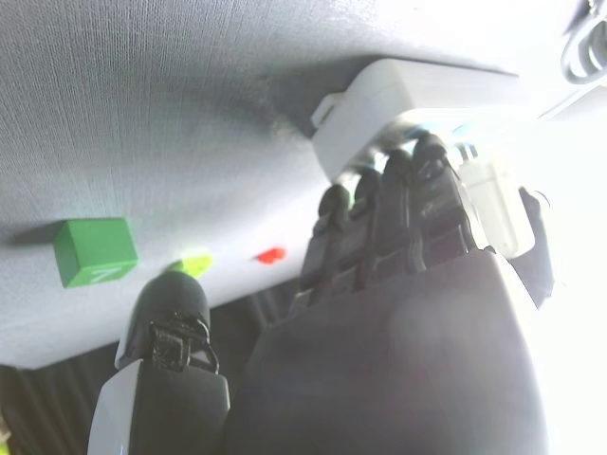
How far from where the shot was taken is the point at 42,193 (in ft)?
0.357

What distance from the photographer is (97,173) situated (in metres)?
0.115

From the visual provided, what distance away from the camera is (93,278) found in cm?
14.0

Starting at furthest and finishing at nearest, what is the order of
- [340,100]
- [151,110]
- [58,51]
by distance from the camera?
[340,100], [151,110], [58,51]

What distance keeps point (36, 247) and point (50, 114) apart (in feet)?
0.294

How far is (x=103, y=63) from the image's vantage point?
7.9 centimetres

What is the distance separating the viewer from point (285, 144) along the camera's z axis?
0.165m

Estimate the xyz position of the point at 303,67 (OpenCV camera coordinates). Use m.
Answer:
(-0.008, -0.066, 0.120)

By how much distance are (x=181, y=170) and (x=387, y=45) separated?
0.364ft

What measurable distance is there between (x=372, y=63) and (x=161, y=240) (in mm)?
167

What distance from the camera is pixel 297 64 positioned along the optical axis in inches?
4.59

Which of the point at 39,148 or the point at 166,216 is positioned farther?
the point at 166,216

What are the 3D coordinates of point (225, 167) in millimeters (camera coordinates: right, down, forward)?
(-51, -33, 157)

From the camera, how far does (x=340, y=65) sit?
130 millimetres

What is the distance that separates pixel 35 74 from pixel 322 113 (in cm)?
11.1

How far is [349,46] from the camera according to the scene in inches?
4.78

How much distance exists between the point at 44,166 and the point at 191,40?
0.224 feet

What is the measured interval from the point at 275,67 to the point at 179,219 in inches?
4.53

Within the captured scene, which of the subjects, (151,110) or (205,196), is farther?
(205,196)

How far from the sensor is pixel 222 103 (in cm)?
11.6

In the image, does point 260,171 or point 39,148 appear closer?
point 39,148

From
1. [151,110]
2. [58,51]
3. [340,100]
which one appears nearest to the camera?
[58,51]

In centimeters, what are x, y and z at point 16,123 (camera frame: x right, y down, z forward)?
(-8.8, -3.1, 8.0)
